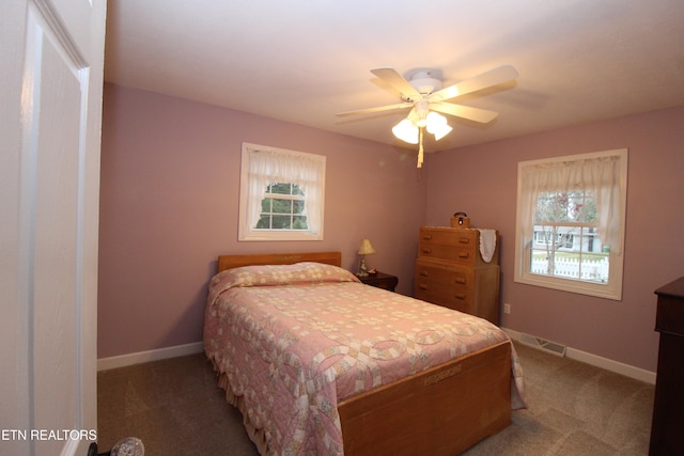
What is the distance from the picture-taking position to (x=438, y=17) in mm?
1705

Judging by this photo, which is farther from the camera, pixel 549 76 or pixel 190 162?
pixel 190 162

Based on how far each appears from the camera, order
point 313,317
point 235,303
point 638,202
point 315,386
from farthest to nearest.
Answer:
1. point 638,202
2. point 235,303
3. point 313,317
4. point 315,386

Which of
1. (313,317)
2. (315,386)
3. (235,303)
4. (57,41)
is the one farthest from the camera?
(235,303)

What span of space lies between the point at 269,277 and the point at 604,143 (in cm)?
350

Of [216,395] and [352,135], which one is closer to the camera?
[216,395]

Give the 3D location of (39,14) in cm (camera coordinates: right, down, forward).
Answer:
(-39, -27, 41)

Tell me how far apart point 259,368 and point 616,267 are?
338 centimetres

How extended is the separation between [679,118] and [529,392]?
2.64m

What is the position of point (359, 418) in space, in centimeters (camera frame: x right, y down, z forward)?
(8, 85, 145)

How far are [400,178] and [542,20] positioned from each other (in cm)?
294

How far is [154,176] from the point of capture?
9.56ft

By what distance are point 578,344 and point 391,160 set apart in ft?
9.84

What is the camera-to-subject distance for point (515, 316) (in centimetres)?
384

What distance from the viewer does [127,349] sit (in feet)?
9.34

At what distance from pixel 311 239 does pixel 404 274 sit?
1603mm

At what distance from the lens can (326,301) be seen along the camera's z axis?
2.57 meters

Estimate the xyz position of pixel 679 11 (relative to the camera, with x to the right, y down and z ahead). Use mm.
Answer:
(1651, -1062, 1580)

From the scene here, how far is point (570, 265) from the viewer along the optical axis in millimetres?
3482

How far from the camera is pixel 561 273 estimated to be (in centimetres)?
354

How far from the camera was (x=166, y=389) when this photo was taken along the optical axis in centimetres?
248

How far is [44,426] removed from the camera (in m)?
0.44

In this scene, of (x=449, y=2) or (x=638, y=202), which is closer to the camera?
(x=449, y=2)
